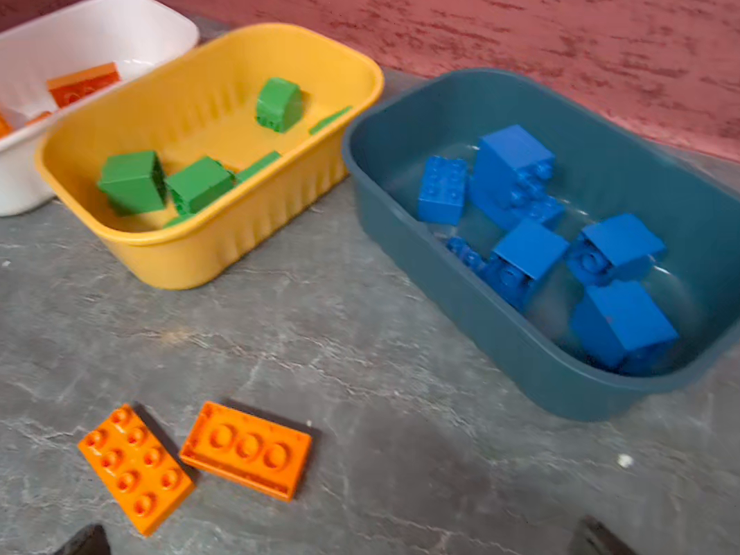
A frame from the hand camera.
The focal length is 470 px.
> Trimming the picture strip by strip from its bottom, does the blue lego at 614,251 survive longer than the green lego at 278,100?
No
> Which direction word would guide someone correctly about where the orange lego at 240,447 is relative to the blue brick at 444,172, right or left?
Left
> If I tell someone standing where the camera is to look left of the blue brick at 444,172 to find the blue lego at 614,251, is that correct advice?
No
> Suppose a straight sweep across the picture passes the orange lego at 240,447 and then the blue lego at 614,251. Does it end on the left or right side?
Right
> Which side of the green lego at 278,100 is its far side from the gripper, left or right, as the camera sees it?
Left
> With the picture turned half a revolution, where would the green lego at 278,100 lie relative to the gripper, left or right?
Right
